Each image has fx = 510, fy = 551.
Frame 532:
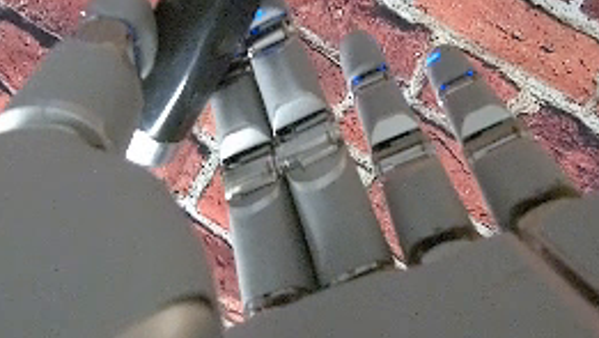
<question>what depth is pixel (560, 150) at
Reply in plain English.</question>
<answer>Around 49.9 centimetres.</answer>
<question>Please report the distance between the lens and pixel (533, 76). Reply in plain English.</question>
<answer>Roughly 49.9 centimetres.</answer>
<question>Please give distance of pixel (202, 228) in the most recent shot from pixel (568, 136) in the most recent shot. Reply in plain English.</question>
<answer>They're about 36.8 centimetres apart.</answer>
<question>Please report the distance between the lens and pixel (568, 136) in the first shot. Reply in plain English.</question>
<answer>Somewhere near 49.8 centimetres.</answer>
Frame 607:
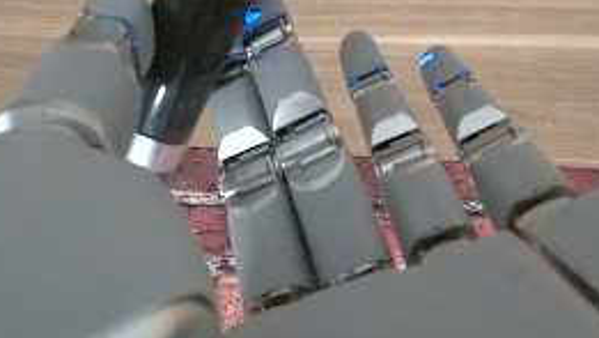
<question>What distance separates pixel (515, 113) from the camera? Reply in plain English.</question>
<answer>48.0 centimetres from the camera.</answer>
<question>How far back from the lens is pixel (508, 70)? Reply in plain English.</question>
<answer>Close to 43.3 centimetres.</answer>
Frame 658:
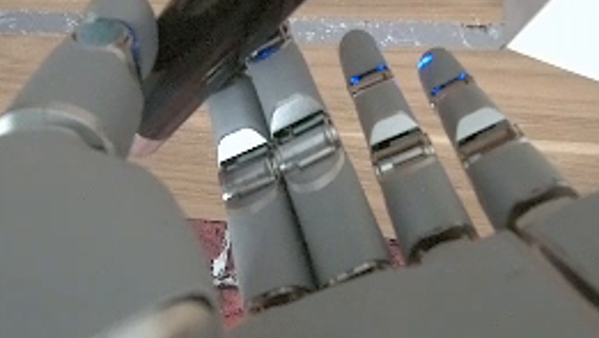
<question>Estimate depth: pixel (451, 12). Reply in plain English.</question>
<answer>Estimated at 27.0 centimetres.</answer>
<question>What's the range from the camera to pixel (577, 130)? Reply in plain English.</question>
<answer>It's 33.7 centimetres away.</answer>
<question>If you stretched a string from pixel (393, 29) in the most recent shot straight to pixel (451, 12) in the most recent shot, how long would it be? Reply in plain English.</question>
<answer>roughly 3.2 centimetres</answer>
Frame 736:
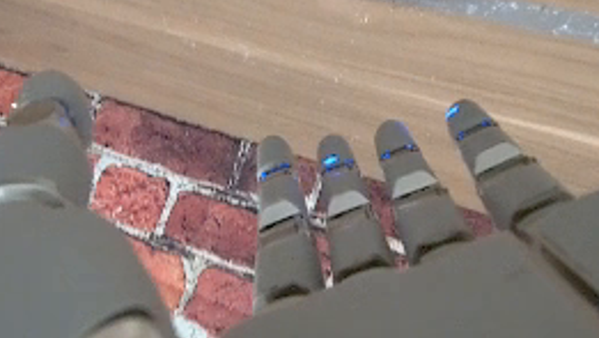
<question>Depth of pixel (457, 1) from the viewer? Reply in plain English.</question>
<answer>That's 26.6 centimetres.</answer>
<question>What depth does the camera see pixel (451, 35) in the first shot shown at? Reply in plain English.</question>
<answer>Maybe 50.3 centimetres.</answer>
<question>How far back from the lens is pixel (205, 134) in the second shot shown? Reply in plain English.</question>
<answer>About 56.7 centimetres.</answer>
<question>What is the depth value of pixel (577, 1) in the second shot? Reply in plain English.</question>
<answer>Pixel (577, 1) in the second shot sits about 36.9 centimetres away.</answer>
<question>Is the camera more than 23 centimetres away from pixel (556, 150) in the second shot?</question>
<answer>Yes</answer>
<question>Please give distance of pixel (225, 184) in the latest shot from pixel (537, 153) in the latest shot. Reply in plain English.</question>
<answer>Estimated: 30.9 centimetres.</answer>
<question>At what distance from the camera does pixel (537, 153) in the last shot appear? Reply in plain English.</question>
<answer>Depth: 36.8 centimetres.</answer>
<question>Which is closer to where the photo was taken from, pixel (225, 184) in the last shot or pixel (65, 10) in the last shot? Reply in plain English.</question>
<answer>Pixel (65, 10) in the last shot is closer.</answer>
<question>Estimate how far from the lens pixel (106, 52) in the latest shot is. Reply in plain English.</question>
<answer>Looks like 48.4 centimetres.</answer>
